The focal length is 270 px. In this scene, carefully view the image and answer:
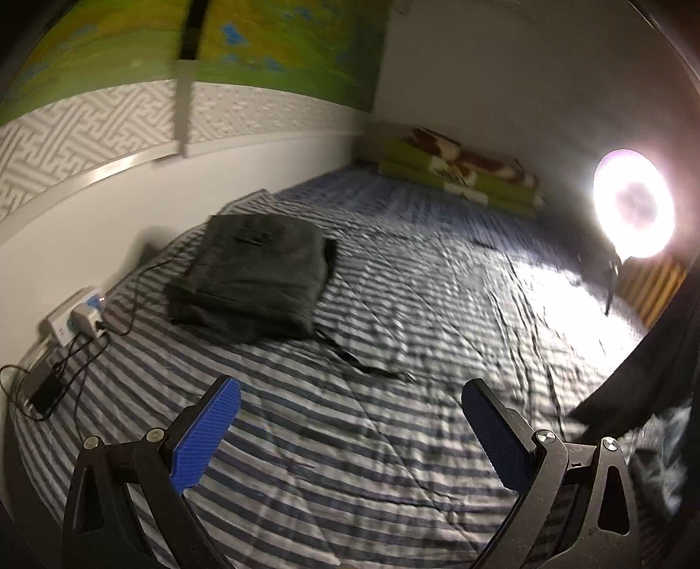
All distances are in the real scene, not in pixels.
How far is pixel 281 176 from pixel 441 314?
0.766 m

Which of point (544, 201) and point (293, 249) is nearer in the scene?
point (293, 249)

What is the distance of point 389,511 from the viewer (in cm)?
18.7

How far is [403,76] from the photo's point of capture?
4.223 ft

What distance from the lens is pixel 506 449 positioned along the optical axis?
0.067 meters

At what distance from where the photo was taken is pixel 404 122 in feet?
4.836

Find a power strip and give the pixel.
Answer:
(75, 320)

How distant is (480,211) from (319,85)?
0.871 m

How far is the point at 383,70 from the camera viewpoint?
4.237ft

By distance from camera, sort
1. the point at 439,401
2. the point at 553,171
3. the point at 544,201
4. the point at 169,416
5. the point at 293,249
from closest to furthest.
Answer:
the point at 169,416 → the point at 439,401 → the point at 293,249 → the point at 544,201 → the point at 553,171

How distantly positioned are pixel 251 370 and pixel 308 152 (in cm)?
98.8

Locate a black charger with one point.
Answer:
(46,390)

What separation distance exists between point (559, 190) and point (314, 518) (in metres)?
2.127

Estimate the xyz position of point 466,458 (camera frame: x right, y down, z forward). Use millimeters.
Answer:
(125, 175, 234)

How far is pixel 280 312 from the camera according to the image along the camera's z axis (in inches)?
13.00

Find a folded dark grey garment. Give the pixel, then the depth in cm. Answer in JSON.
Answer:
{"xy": [250, 280], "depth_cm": 35.1}

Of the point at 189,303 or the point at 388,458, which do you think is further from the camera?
the point at 189,303

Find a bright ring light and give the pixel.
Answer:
(632, 210)

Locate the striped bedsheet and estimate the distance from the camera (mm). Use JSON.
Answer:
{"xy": [394, 438], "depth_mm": 252}

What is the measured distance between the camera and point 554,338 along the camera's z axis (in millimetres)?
404

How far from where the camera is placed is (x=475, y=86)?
118.9 centimetres

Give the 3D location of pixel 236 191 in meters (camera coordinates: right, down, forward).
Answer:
(-0.329, -0.303, 0.693)
